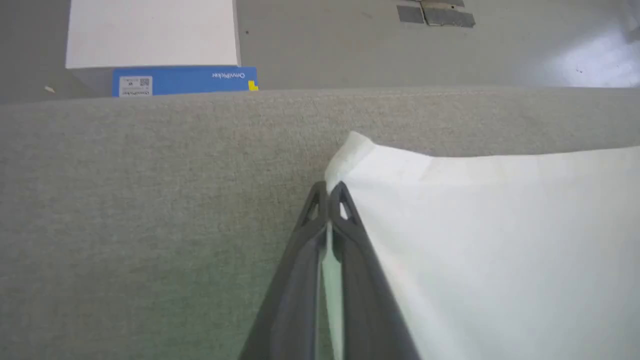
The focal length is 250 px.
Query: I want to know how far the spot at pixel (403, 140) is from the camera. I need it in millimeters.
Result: 160 mm
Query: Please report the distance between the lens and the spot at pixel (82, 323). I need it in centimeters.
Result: 10.0 cm
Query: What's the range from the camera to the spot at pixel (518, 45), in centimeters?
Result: 69.5 cm
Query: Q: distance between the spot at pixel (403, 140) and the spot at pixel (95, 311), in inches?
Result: 7.2 in
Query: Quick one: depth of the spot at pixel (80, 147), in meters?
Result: 0.117 m
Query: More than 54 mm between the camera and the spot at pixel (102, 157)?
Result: yep
